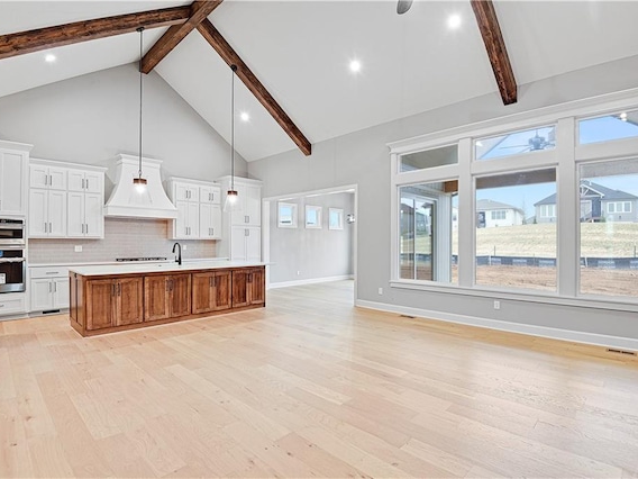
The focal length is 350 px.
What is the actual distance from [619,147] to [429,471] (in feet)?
14.3

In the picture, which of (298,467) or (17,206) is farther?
(17,206)

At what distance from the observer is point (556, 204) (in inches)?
179

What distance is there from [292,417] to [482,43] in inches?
190

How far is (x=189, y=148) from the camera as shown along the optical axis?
8.25 m

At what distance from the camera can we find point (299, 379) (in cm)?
321

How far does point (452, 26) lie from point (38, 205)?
6886mm

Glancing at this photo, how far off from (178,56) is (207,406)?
22.6 feet

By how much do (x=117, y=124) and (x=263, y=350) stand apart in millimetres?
5859

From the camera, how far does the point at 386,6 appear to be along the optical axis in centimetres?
450

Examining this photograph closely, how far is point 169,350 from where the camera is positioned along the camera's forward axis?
4.08 meters

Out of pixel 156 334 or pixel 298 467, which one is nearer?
pixel 298 467

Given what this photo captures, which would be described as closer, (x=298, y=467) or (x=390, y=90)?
(x=298, y=467)

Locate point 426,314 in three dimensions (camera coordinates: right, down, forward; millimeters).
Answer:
(1770, 1231, 5714)

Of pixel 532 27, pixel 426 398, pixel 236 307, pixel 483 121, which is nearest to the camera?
pixel 426 398

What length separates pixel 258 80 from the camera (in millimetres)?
6692

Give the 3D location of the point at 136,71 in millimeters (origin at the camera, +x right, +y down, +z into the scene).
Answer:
(-3839, -3535, 7401)

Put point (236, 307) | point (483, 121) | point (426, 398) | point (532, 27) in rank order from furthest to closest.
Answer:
point (236, 307)
point (483, 121)
point (532, 27)
point (426, 398)

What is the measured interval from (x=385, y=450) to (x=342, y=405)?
2.01ft

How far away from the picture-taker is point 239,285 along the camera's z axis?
20.6 ft

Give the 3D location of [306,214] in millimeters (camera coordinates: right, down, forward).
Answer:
(-376, -744, 10273)

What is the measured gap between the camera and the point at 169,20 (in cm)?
538

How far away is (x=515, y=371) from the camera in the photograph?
3.39 meters
